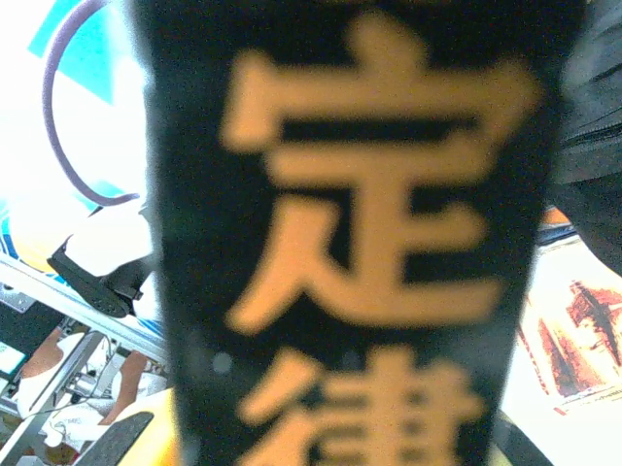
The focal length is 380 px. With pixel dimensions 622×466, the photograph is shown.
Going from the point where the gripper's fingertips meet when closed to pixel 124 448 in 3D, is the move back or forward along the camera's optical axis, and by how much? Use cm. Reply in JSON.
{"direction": "back", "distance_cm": 3.8}

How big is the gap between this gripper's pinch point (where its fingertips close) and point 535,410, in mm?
330

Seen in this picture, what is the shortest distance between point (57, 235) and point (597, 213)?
0.851 meters

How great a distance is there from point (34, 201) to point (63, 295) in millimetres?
192

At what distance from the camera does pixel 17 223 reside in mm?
732

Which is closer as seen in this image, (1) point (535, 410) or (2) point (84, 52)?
(1) point (535, 410)

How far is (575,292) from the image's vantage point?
346 millimetres

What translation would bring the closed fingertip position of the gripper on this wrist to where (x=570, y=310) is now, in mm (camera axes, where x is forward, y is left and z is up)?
(249, -236, -37)

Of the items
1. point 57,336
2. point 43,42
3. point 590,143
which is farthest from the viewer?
point 57,336

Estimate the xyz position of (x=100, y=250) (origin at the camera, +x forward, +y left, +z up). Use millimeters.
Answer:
(414, 227, -21)

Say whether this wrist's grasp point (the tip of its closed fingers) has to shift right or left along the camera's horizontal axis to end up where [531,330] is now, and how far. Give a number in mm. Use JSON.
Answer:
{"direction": "right", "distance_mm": 216}

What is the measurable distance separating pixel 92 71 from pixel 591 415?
860 mm

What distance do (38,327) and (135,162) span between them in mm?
450

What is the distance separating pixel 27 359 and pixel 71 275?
556 millimetres

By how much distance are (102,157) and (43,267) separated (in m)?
0.253

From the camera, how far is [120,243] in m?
0.393

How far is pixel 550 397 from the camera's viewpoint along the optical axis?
324 millimetres

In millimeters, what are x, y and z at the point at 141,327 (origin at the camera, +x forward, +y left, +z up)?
(723, 317, -184)

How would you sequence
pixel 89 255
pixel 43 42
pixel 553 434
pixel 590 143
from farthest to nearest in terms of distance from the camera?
1. pixel 43 42
2. pixel 89 255
3. pixel 553 434
4. pixel 590 143

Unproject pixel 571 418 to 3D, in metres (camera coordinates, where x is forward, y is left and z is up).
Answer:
(0.302, -0.211, -0.150)

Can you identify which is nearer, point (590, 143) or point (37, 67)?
point (590, 143)

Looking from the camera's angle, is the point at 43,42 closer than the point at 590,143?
No

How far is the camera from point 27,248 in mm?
743

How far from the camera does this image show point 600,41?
34.1 cm

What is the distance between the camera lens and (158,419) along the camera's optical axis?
6.1 centimetres

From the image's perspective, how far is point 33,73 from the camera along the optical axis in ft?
2.239

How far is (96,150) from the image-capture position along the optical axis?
0.733 metres
